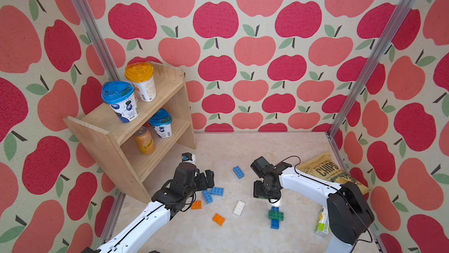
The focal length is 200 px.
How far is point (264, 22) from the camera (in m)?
0.830
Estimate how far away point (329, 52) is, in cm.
91.0
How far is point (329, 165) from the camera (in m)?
0.986
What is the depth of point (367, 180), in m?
0.961
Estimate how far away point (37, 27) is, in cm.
57.8
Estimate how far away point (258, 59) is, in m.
0.940
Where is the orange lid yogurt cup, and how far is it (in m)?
(141, 73), 0.663 m
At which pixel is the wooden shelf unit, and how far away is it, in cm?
(135, 154), 85.8 cm
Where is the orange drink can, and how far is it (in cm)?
(145, 141), 79.9 cm
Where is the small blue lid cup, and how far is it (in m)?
(161, 120), 0.849 m
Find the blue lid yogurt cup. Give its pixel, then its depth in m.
(122, 99), 0.596 m
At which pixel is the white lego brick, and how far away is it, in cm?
(238, 210), 91.1 cm
